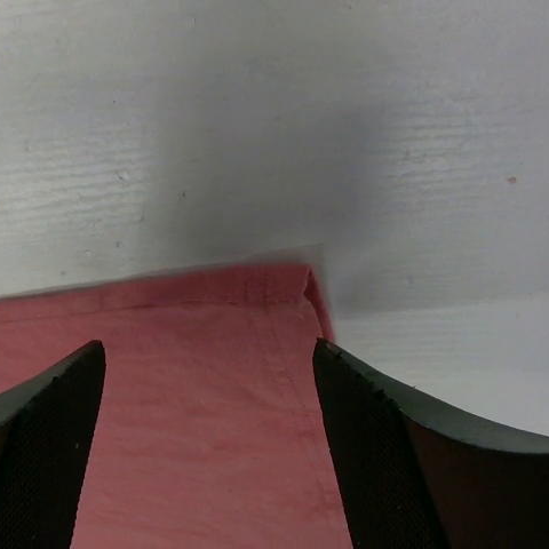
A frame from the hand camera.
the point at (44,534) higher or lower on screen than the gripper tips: lower
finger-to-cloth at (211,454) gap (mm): 95
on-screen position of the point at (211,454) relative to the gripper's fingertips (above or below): below
